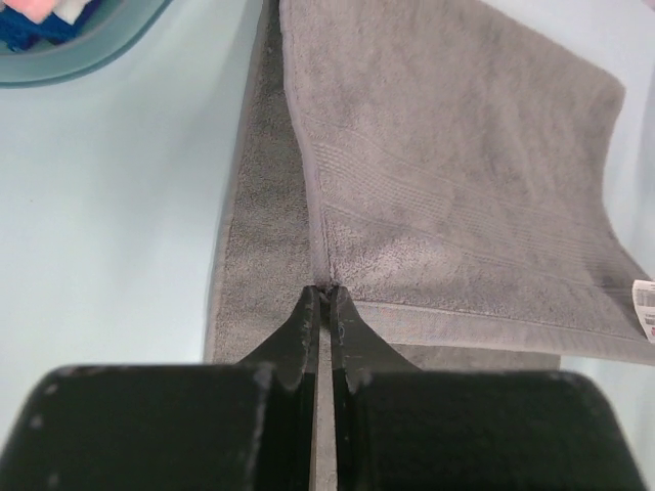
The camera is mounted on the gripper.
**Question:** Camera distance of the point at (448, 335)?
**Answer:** The depth is 7.9 inches.

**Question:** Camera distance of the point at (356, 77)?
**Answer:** The depth is 9.8 inches.

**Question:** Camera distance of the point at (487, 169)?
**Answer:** The depth is 12.0 inches.

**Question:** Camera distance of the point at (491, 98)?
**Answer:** The depth is 12.8 inches.

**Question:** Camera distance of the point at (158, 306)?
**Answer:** The depth is 9.9 inches.

